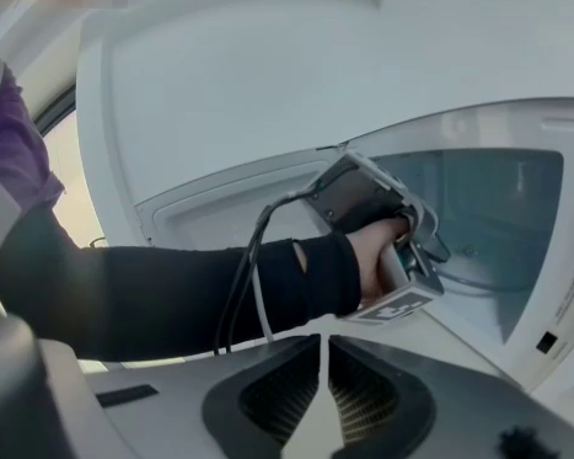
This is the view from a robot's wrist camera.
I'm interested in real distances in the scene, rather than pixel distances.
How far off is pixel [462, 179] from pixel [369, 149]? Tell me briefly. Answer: ~274 mm
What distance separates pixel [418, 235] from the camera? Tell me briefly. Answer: 118 mm, roughly.
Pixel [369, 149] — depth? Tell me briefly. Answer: That's 229 mm.
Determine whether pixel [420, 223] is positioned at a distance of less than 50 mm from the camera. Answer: Nope
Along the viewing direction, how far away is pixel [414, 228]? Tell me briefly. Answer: Estimated at 117 mm.
